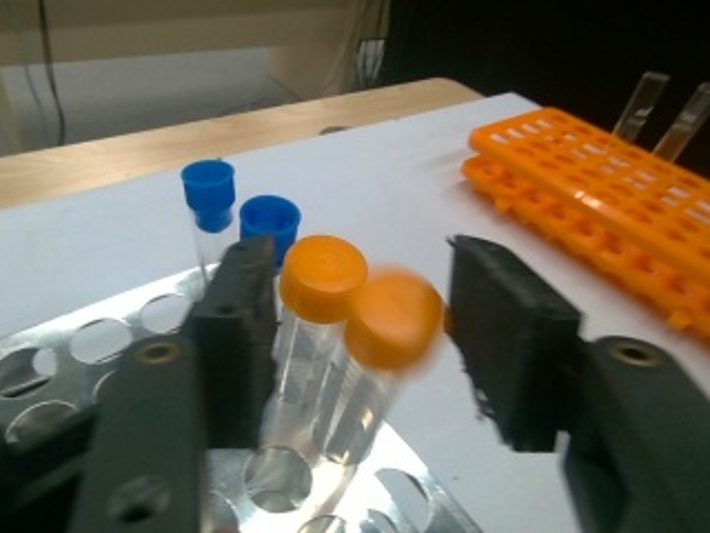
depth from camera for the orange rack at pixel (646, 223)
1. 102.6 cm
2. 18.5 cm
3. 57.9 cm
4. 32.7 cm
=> 4.
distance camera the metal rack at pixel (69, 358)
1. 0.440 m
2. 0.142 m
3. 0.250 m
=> 2.
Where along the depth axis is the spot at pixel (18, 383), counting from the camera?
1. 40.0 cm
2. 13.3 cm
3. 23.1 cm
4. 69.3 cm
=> 2.
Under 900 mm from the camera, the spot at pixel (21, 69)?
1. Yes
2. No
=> 2.
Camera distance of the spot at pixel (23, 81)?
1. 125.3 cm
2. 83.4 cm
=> 1.
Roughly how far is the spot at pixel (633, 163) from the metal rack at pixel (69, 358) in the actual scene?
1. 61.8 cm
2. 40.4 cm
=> 2.
